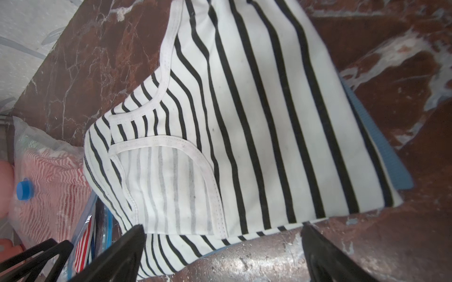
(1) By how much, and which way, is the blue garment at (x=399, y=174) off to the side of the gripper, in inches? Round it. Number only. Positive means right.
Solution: 5
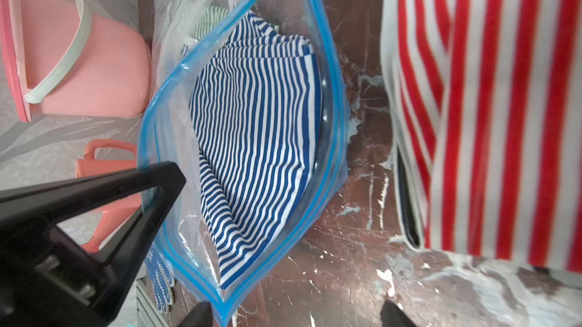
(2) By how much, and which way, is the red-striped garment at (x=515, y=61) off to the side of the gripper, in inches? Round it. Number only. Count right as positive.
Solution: 3
